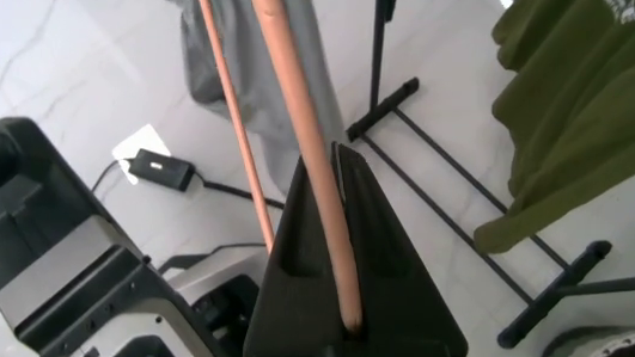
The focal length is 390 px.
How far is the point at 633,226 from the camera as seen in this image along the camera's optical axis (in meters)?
1.135

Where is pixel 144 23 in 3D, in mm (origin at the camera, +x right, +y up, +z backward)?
(-720, 649, -1546)

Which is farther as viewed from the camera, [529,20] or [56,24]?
[56,24]

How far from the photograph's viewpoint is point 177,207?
1264 mm

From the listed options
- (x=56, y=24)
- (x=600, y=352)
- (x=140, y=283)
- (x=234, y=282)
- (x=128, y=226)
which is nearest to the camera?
(x=140, y=283)

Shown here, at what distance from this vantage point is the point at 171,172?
1282mm

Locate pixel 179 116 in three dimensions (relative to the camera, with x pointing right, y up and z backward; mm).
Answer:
(-500, 230, -1383)

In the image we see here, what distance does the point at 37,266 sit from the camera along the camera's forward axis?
0.436m

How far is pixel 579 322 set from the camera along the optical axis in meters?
1.053

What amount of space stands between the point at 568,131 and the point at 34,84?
5.798ft

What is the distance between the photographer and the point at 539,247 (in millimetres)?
1127

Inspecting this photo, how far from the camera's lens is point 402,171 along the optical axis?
4.046 ft

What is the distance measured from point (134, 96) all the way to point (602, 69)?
4.661ft

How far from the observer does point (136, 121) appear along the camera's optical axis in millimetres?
1384

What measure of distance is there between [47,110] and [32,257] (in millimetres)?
1247

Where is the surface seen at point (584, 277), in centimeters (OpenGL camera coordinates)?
(71.6, -26.6, -107.2)

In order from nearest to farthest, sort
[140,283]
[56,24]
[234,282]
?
[140,283] → [234,282] → [56,24]

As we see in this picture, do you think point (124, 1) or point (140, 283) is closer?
point (140, 283)

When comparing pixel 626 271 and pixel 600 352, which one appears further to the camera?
pixel 626 271

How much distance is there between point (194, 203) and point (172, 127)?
31.0 centimetres

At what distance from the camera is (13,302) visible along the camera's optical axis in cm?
42.0

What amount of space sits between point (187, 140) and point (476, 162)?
3.174ft

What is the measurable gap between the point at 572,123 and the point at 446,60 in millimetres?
944
